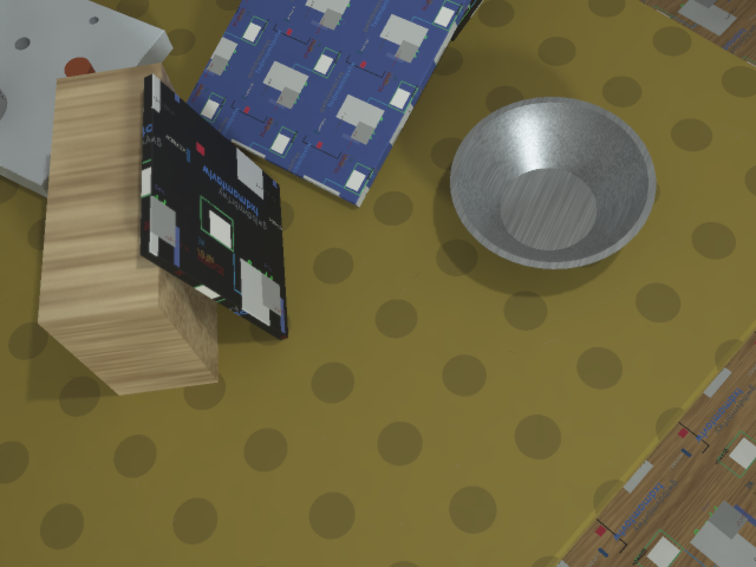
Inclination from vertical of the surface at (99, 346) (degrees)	0
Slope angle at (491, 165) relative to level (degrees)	51
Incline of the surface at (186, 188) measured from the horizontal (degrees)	71
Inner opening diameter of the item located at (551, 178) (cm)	9.3
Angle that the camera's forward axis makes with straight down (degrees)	27
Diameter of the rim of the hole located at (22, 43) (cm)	1.0
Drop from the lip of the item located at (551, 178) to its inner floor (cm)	2.8
